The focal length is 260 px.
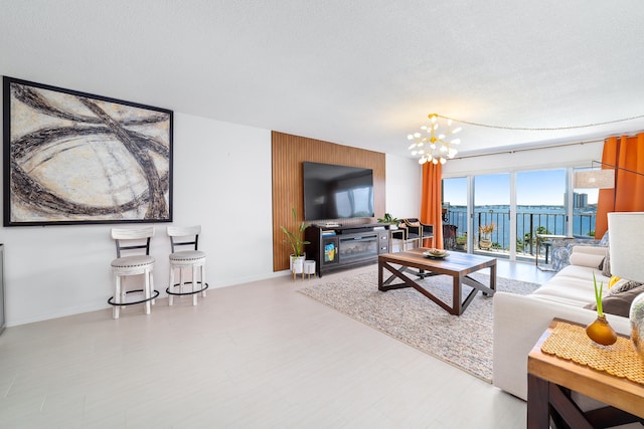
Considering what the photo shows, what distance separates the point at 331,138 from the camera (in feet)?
15.6

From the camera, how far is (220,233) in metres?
3.78

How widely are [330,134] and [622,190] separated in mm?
4604

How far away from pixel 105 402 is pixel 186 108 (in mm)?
3006

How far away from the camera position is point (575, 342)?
115 centimetres

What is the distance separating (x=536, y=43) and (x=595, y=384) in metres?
2.18

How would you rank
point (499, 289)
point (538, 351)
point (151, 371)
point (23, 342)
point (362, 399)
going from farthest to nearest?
point (499, 289) → point (23, 342) → point (151, 371) → point (362, 399) → point (538, 351)

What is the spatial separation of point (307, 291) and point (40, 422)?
2499mm

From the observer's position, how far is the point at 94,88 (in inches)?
108

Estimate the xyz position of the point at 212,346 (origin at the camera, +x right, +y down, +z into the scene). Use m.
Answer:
(-0.90, 1.09, 2.18)

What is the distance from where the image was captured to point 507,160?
5.52 m

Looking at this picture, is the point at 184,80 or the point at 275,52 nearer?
the point at 275,52

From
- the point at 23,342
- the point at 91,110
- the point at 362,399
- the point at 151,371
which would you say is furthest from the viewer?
the point at 91,110

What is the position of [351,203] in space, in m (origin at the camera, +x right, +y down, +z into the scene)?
(0.59, -0.22, 5.27)

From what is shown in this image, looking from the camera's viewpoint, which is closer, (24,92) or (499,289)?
(24,92)

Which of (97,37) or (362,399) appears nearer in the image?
(362,399)

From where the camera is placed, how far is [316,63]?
2.22 m

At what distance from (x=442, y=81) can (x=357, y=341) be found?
2.52 metres

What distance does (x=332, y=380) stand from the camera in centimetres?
174

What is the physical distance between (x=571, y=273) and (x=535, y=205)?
326cm

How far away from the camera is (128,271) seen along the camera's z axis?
2650 mm

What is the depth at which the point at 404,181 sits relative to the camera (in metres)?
6.61

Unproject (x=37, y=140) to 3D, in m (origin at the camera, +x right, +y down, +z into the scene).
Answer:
(-2.82, -0.74, 2.61)
